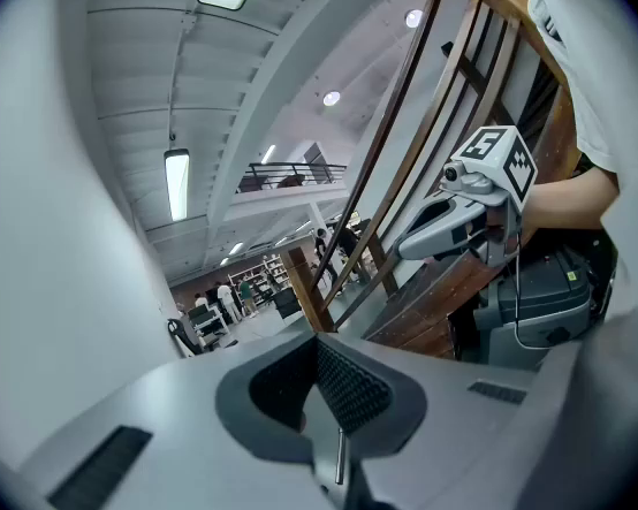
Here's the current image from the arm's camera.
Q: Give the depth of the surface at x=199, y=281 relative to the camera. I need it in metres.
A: 5.67
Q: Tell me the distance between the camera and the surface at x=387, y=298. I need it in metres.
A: 2.83
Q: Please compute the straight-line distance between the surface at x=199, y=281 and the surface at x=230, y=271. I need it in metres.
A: 1.33
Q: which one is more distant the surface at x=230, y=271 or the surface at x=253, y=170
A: surface at x=230, y=271
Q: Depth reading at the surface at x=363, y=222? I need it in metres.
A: 2.63
